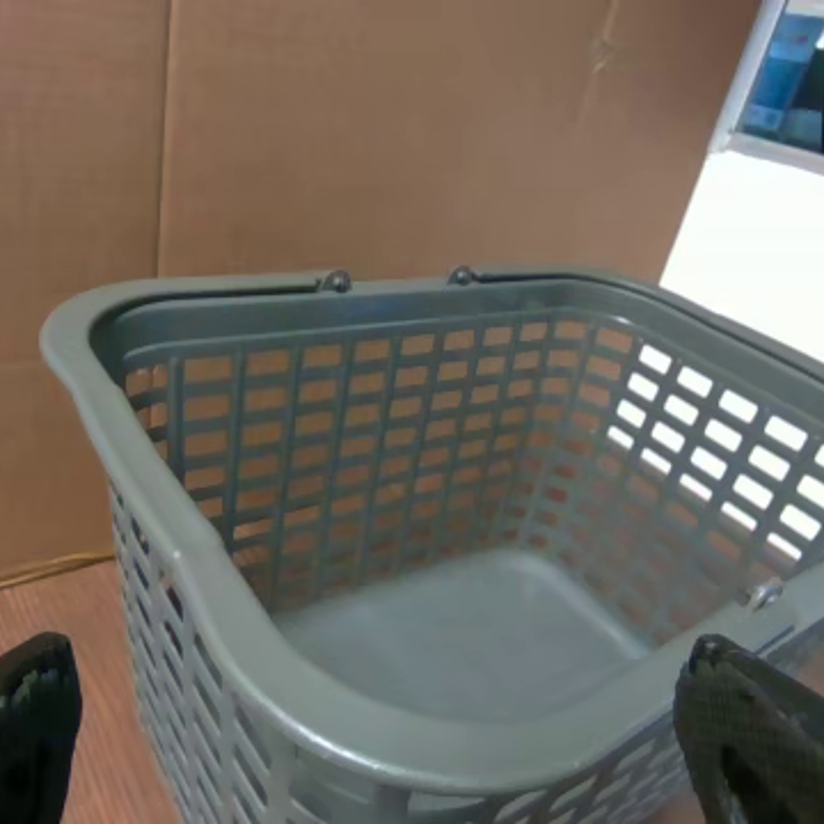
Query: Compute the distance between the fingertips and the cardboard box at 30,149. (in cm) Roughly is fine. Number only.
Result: 41
